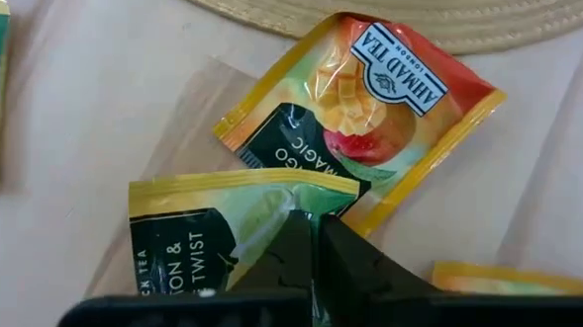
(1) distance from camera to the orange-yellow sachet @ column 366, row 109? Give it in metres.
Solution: Approx. 0.104 metres
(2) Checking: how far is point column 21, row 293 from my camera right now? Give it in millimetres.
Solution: Approx. 96 millimetres
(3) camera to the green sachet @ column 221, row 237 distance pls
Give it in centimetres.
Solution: Approx. 9.9 centimetres
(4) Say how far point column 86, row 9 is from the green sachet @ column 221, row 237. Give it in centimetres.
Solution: Approx. 8.3 centimetres
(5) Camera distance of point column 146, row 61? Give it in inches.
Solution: Approx. 4.0 inches
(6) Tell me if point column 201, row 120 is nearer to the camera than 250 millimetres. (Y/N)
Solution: Y
